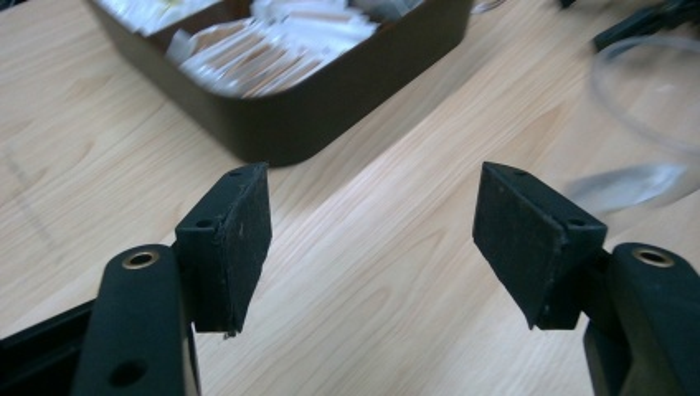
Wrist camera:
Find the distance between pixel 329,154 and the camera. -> Estimated at 25.0cm.
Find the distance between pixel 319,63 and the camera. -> Estimated at 22.1cm.
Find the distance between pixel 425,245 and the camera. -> Estimated at 21.0cm.
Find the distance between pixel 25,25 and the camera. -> Estimated at 35.0cm.
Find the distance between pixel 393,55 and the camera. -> Estimated at 24.4cm.
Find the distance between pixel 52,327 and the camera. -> Estimated at 6.2cm.
